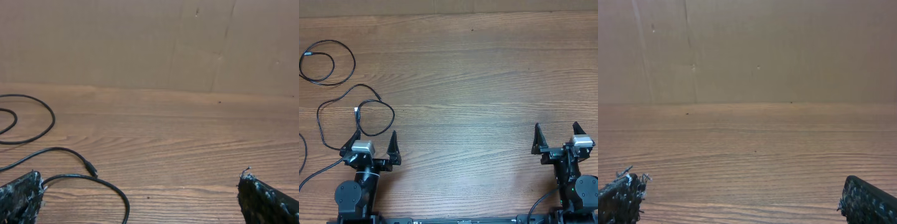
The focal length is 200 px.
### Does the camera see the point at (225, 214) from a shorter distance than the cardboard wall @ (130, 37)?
Yes.

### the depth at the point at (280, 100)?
66.5 cm.

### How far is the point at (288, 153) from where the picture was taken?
42.0 cm.

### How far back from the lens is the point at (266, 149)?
42.2 cm.

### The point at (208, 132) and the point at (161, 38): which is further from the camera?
The point at (161, 38).

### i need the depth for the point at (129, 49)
56.7 cm.

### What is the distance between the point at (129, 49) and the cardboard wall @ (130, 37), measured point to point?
3.2 cm.

